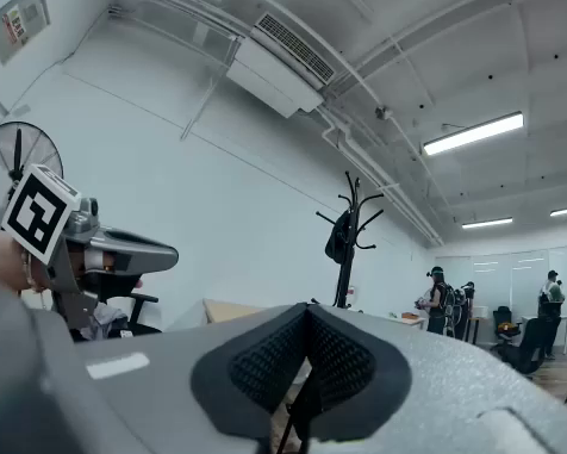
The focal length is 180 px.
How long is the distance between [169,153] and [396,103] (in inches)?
107.54

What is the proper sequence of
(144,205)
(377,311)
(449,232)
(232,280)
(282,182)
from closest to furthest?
(144,205) → (232,280) → (282,182) → (377,311) → (449,232)

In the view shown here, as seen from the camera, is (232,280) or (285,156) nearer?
(232,280)

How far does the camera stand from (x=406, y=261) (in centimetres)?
330.8

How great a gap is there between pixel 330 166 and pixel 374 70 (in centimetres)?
133.9

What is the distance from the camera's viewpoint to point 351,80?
5.300 feet

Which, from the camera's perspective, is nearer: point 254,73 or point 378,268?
point 254,73

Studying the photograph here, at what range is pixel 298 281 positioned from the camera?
200.5 cm

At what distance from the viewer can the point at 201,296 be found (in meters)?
1.491

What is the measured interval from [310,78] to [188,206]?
1.622 m

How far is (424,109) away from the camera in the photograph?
1.694 m

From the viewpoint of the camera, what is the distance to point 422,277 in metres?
3.707

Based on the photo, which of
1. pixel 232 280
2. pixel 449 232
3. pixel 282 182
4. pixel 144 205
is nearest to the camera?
pixel 144 205

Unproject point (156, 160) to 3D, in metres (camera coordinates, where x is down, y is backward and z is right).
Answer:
(-0.554, -1.358, -1.108)

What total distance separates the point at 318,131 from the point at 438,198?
3.323m

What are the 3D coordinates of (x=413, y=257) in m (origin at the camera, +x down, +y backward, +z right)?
(0.765, -3.521, 3.002)

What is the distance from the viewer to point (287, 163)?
6.698 ft

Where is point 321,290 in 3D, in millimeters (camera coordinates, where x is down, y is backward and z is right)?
(793, -2153, 455)

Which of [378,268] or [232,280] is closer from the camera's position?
[232,280]

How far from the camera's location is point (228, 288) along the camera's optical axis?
1615mm

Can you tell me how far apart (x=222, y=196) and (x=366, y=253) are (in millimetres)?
2217

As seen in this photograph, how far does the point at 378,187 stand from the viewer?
241.1 cm

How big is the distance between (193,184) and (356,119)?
199.6 centimetres
